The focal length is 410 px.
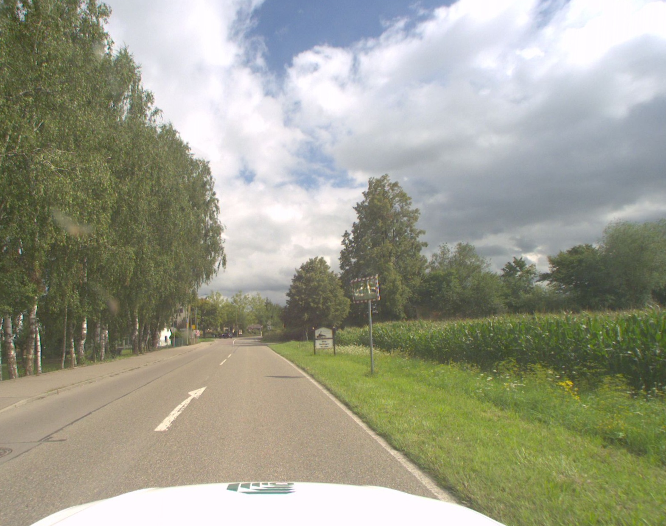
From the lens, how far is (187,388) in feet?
32.8

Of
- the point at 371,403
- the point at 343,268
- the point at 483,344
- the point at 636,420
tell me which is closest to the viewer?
the point at 636,420

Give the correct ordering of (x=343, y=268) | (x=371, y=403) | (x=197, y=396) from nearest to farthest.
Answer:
(x=371, y=403) < (x=197, y=396) < (x=343, y=268)

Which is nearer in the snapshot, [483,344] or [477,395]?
[477,395]

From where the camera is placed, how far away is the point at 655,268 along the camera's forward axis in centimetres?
5568

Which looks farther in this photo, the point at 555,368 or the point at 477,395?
the point at 555,368

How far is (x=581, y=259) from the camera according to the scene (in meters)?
62.7

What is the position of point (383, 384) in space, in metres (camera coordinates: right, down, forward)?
(1.21, 3.05, 10.53)

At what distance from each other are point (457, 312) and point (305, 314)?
73.1 feet

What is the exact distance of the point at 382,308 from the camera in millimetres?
60669

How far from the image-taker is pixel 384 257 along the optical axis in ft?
204

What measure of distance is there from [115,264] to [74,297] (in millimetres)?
3441

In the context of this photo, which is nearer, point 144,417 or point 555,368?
point 144,417

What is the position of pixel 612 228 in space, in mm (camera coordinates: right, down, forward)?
(32286, -3365, 57496)

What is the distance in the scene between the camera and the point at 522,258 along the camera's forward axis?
69371 millimetres

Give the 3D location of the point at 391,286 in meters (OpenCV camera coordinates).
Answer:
(6.86, 3.18, 54.49)

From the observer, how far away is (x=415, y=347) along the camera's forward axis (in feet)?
71.4

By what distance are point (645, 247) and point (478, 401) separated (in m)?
57.1

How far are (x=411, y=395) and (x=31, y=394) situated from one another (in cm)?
886

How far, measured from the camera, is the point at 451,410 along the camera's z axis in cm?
745

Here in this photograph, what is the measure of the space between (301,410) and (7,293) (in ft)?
31.1

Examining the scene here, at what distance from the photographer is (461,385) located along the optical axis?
34.9 feet

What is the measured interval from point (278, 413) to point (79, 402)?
4780 mm
